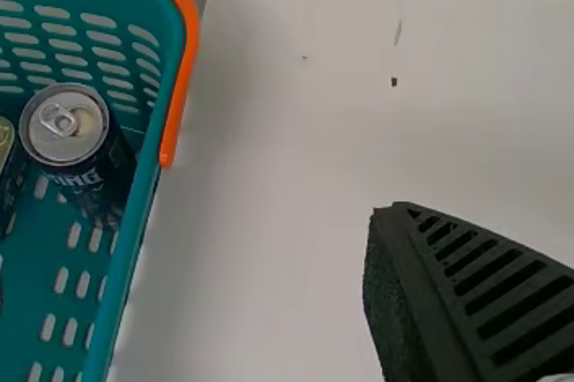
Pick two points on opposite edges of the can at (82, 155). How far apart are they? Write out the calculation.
Real span: about 5.1 cm
Endpoints: (52, 181), (118, 127)
Span in pixels = sqrt((118 - 52)^2 + (181 - 127)^2) = 85 px
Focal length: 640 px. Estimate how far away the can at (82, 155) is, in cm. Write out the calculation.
Depth = focal length * real span / span in pixels = 640 * 5.1 / 85 = 38.4 cm
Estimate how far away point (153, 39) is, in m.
0.408
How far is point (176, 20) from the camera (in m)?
0.354
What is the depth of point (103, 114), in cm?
38.2
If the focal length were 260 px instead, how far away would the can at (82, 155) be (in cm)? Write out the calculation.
Depth = focal length * real span / span in pixels = 260 * 5.1 / 85 = 15.6 cm
